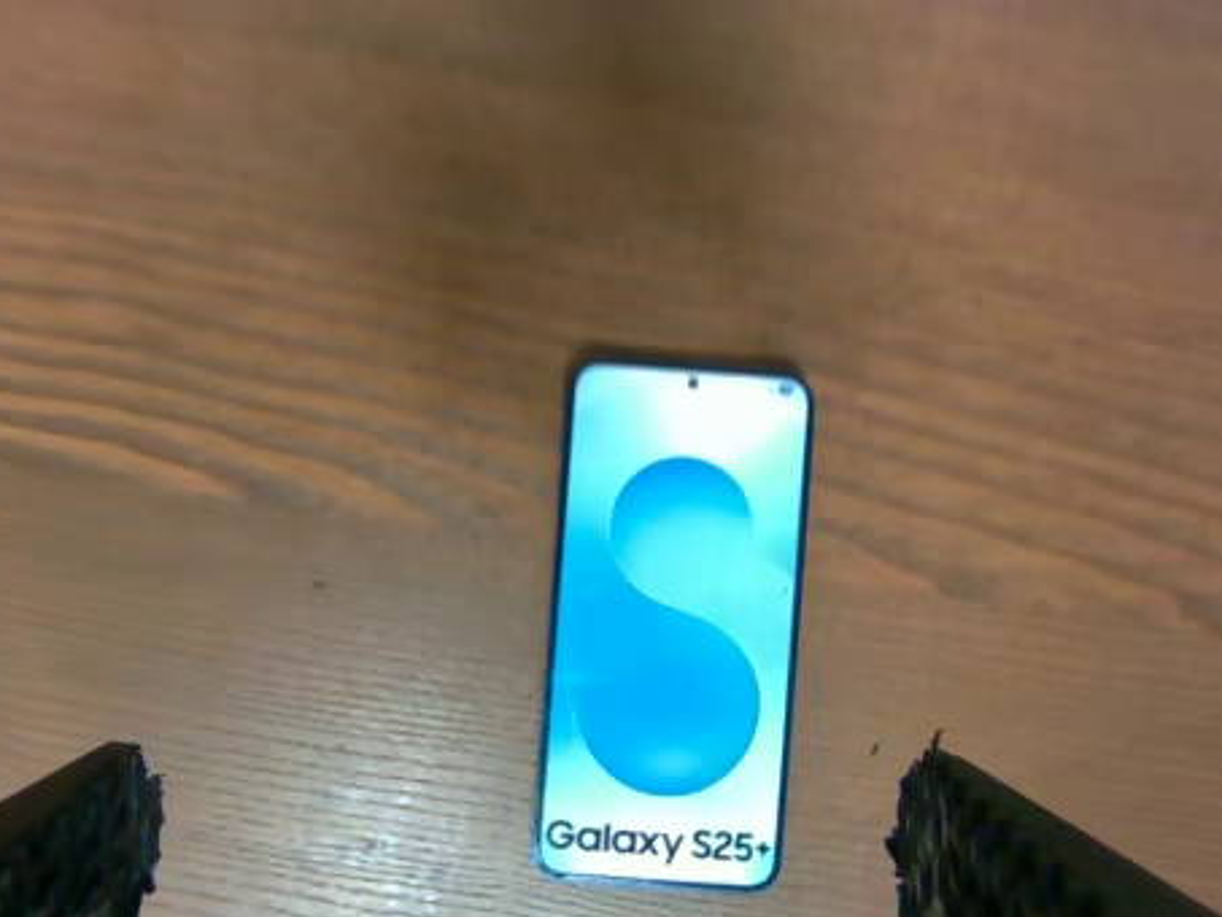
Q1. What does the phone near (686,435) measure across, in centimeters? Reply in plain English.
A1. The estimated width of the phone near (686,435) is 7.5 centimeters.

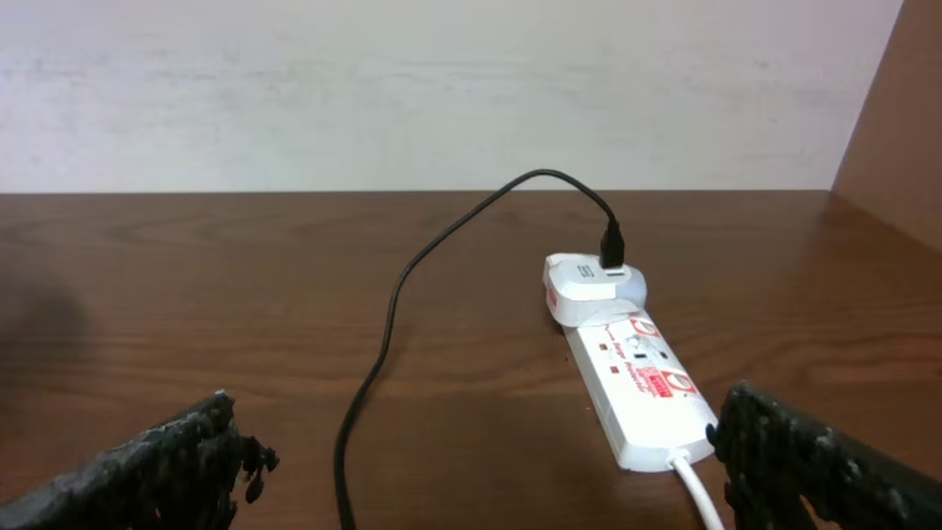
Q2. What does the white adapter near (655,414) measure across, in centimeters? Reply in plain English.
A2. The estimated width of the white adapter near (655,414) is 6.6 centimeters.

